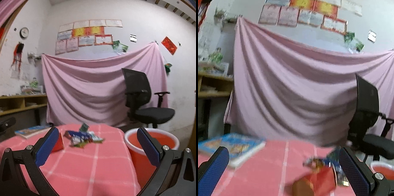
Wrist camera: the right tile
At what distance from the camera does the surface at (363, 180) appear? 2.4 inches
At what distance from the camera does the surface at (258, 164) appear? 10.9 inches
At what distance from the camera does the surface at (290, 64) appear? 45.3 inches
At what distance from the camera does the surface at (231, 147) appear? 11.9 inches
